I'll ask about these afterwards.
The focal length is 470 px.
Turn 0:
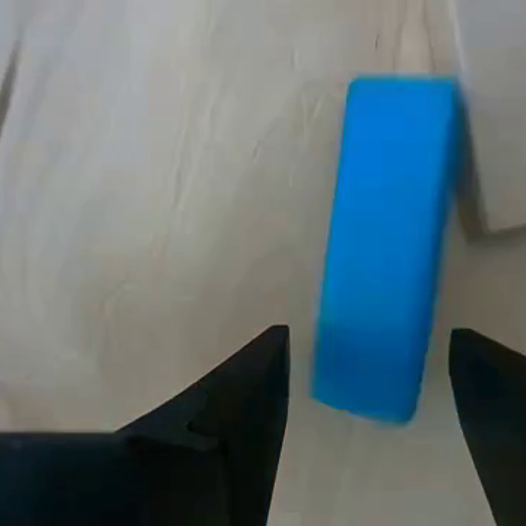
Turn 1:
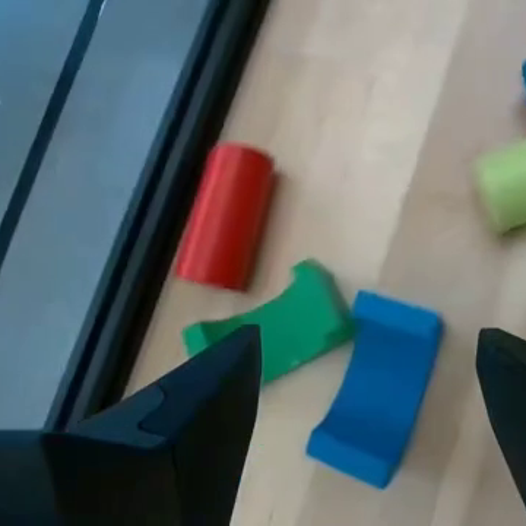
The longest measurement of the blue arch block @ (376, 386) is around 60 millimetres.
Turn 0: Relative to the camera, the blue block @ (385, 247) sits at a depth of 98 millimetres.
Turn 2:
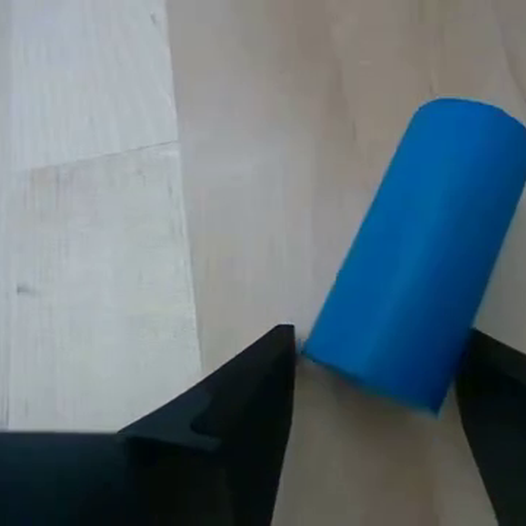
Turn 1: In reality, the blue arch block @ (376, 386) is 29 millimetres wide.
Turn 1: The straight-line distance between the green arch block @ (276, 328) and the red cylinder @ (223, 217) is 51 millimetres.
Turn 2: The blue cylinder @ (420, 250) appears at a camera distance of 87 millimetres.
